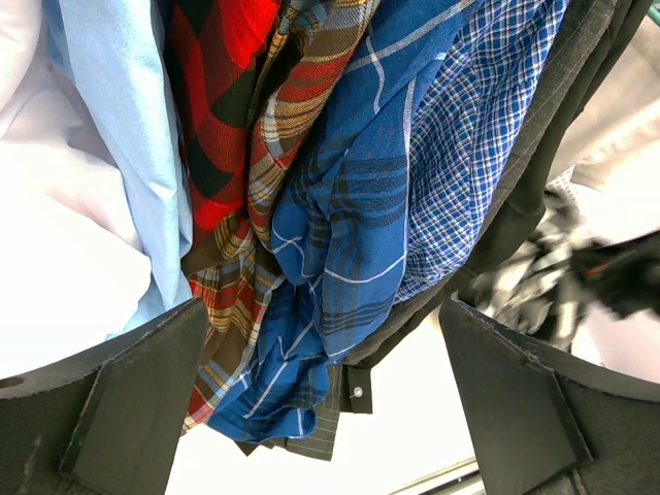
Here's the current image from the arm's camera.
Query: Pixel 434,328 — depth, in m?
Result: about 0.603 m
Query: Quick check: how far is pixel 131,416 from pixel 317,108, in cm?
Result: about 16.6 cm
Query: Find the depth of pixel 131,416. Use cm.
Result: about 9.0 cm
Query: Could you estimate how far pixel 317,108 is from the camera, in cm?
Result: about 20.8 cm
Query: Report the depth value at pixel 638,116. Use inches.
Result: about 17.2 in
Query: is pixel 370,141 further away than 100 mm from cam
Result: yes
